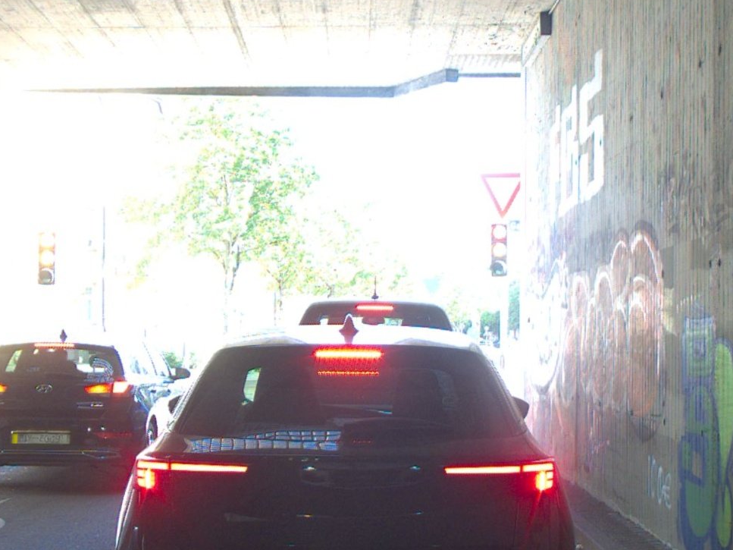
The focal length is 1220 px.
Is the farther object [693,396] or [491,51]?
[491,51]

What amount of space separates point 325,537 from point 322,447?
0.30m

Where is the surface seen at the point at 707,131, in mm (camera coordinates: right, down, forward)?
(2137, -856, 7643)

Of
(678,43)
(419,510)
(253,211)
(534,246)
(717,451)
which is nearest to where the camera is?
(419,510)

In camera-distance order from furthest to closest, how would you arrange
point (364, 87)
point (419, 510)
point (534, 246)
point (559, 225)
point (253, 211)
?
1. point (253, 211)
2. point (364, 87)
3. point (534, 246)
4. point (559, 225)
5. point (419, 510)

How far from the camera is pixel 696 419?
7834mm

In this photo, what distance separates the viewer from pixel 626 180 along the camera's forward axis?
9.99 m

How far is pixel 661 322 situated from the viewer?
8.81m

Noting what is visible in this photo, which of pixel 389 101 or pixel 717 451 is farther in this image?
pixel 389 101

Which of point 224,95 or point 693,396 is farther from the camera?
point 224,95

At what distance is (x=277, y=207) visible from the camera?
186ft

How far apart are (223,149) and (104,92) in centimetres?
3599

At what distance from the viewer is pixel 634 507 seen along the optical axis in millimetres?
9609

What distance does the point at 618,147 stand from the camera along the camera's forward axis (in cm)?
1028

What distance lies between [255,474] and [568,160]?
8941 mm

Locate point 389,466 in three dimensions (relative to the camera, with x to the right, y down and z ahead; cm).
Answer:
(8, 64, 428)

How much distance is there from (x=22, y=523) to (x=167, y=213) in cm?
4731

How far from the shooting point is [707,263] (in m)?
7.61

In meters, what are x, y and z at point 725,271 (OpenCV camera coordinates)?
(2.15, -0.02, 7.28)

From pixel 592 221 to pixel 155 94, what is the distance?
27.4 feet

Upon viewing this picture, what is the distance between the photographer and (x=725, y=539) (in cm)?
713

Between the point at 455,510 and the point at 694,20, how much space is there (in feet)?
15.6

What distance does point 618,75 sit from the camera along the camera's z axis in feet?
33.9
